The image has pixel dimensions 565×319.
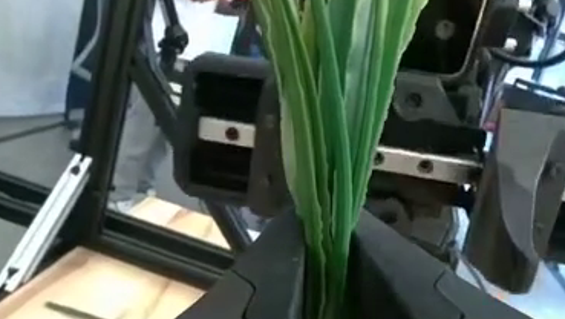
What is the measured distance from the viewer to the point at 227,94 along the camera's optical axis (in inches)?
8.04

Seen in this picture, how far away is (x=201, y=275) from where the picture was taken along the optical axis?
22.09 inches

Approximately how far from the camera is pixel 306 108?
0.09 m

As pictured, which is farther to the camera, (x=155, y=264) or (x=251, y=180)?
(x=155, y=264)

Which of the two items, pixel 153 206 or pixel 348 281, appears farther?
pixel 153 206

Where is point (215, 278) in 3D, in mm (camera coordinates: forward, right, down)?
(559, -75, 132)

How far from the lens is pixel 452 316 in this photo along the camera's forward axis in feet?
0.20

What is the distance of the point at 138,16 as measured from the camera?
50.2cm

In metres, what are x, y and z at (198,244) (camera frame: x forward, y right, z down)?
(0.617, -0.104, 0.104)

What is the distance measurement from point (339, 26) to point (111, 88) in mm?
474

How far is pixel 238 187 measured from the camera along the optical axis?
215 mm

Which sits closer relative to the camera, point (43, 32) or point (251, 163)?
point (251, 163)

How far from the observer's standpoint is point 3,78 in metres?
3.12

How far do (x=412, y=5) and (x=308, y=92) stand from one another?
0.03 metres

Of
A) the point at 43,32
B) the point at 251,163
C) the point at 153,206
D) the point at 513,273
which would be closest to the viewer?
the point at 513,273

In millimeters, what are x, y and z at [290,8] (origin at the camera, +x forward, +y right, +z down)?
(89, 1, -27)

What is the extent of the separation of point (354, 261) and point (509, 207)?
0.249ft

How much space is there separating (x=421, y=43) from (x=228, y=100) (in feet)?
0.28

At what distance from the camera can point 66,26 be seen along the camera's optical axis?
3.35 meters

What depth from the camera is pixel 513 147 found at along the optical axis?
16.6 centimetres

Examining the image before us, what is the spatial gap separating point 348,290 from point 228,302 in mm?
35

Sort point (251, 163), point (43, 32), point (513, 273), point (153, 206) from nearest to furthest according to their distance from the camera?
point (513, 273)
point (251, 163)
point (153, 206)
point (43, 32)

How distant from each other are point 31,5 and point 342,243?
352.9 centimetres
